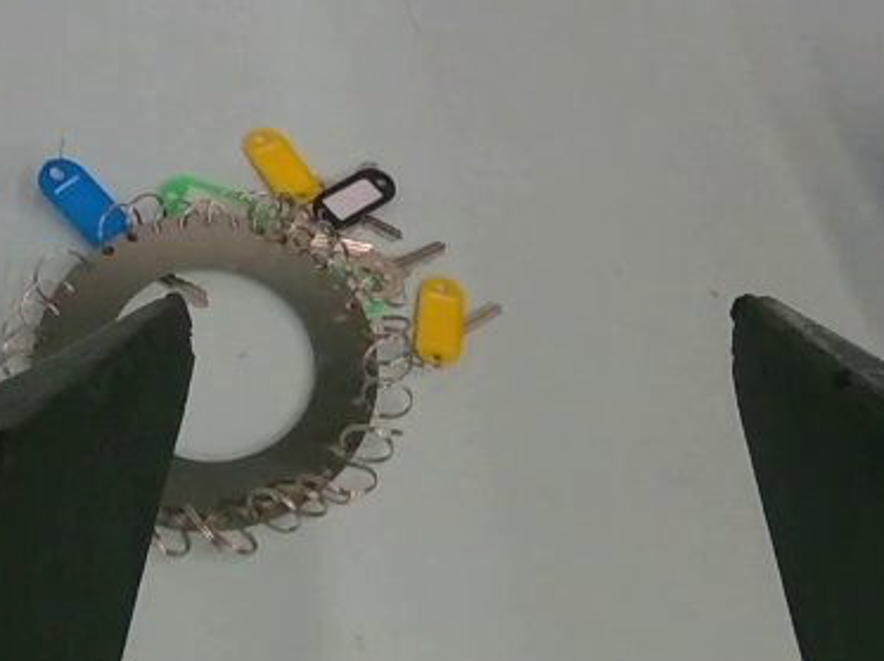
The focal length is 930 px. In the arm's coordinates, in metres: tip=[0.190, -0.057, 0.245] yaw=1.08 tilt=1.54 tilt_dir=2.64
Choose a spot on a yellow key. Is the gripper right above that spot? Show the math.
Yellow key: pixel (283, 169)
Going straight down, the gripper lands at: (248, 648)
Error right in the image: about -0.015 m, after correcting for the viewing angle (in raw pixels, the point is right of the landing spot)
Error up in the image: about 0.212 m
Image right, in the arm's axes = (cos(yaw), sin(yaw)) = (cos(1.08), sin(1.08)) = (0.471, 0.882)
Image up, in the arm's axes = (-sin(yaw), cos(yaw)) = (-0.882, 0.471)
Move = error right * image right + error up * image up = -0.015 * (0.471, 0.882) + 0.212 * (-0.882, 0.471) = (-0.194, 0.087) m
New position = tip + move = (0.190, -0.057) + (-0.194, 0.087) = (-0.004, 0.030) m
Length of the move = sqrt((-0.194)^2 + 0.087^2) = 0.213 m
Lined up (within 0.02 m)? 0.213 >= 0.02, so no
